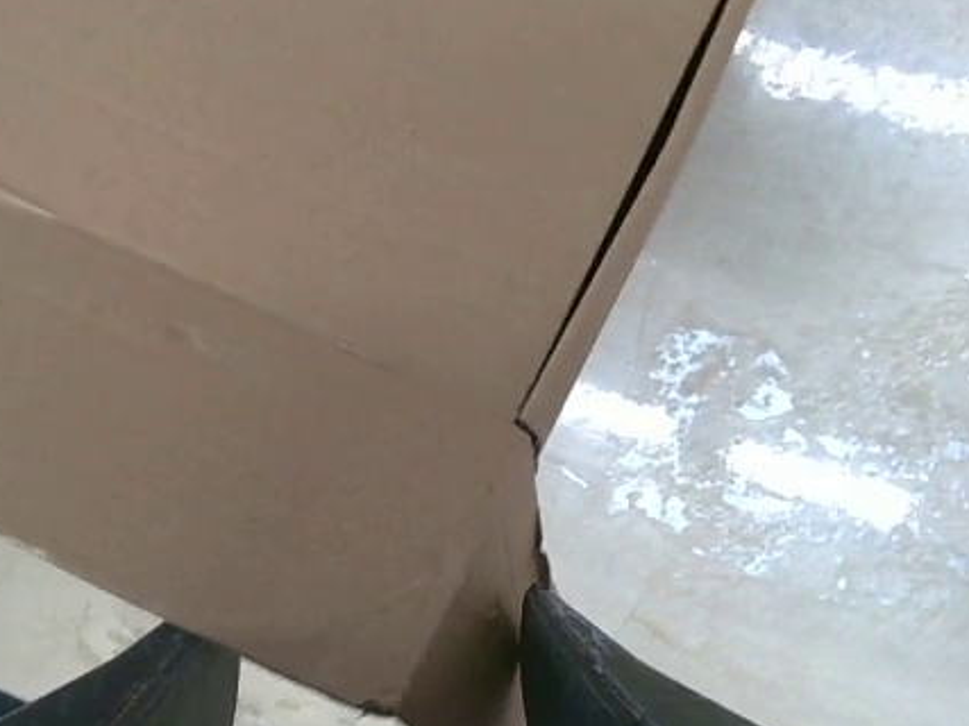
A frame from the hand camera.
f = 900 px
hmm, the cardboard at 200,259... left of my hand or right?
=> Left
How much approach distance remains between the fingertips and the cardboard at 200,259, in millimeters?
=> 38 millimeters
